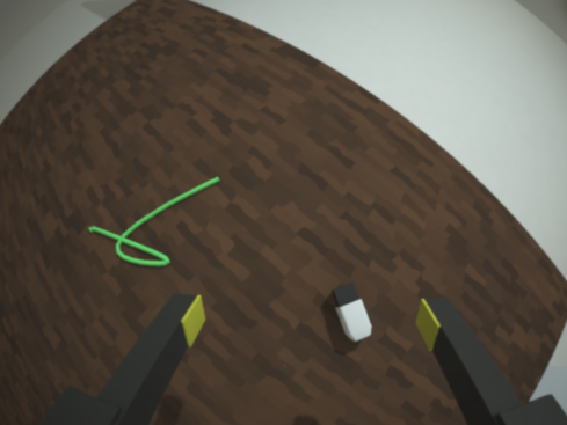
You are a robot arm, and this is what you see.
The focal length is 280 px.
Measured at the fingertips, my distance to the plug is 9 cm.
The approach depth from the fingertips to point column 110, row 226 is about 11 cm.
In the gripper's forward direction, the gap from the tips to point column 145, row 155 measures 15 cm.
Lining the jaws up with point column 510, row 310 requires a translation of 20 cm to the right and 8 cm down.
